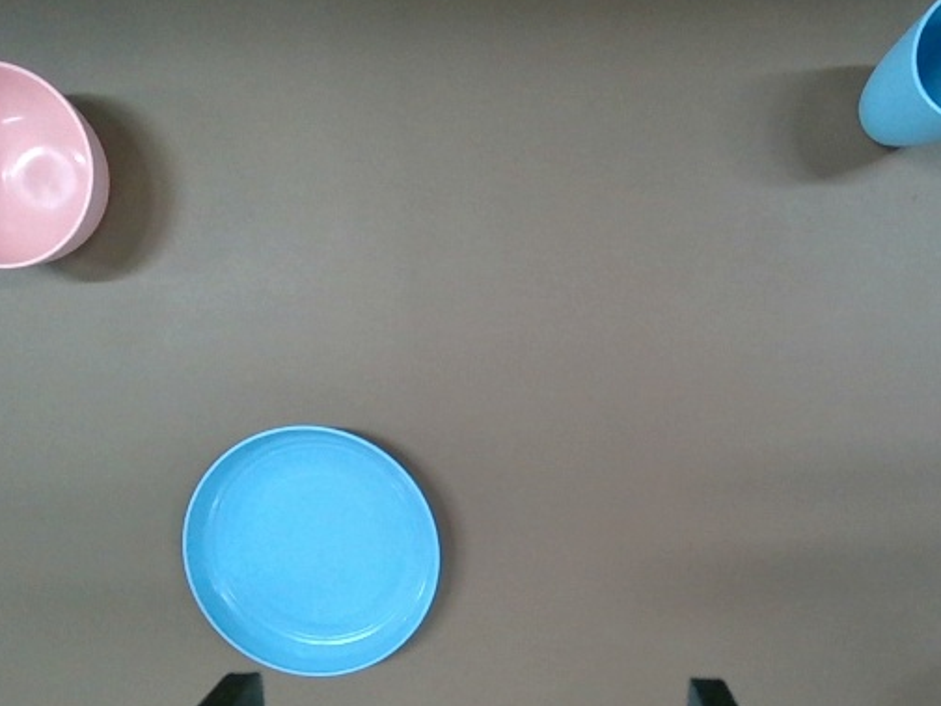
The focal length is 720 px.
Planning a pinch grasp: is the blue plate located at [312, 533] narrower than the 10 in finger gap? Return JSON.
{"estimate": true}
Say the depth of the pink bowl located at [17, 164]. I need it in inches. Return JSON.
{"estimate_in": 21}
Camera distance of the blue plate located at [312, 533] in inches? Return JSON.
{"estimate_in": 22}
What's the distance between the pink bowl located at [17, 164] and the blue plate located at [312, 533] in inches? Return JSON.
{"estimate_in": 14}
